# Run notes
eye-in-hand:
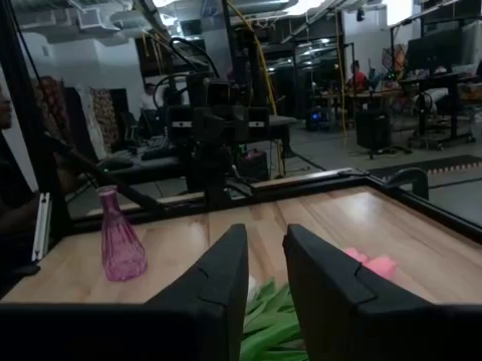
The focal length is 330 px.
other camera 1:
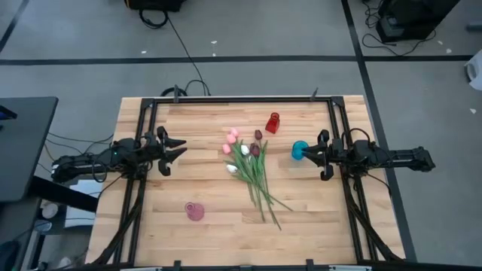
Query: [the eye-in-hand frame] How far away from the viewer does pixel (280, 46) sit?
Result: Depth: 5.19 metres.
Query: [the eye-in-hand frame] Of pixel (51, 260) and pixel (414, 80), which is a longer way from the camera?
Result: Pixel (414, 80) is more distant.
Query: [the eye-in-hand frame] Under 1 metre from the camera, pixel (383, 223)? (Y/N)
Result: Y.
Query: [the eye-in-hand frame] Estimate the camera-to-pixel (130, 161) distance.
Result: Maybe 1.16 metres.
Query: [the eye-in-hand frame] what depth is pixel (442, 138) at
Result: Pixel (442, 138) sits about 4.30 metres away.
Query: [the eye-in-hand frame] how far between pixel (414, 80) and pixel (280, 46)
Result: 2.05 metres or so.
